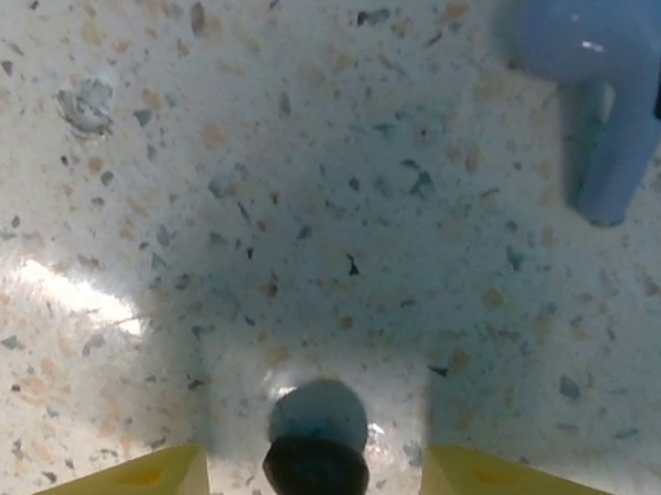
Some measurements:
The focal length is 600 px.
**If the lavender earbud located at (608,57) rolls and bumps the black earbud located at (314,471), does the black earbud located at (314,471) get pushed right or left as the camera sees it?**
Left.

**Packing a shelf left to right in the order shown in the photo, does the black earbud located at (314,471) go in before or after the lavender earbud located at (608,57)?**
Before.

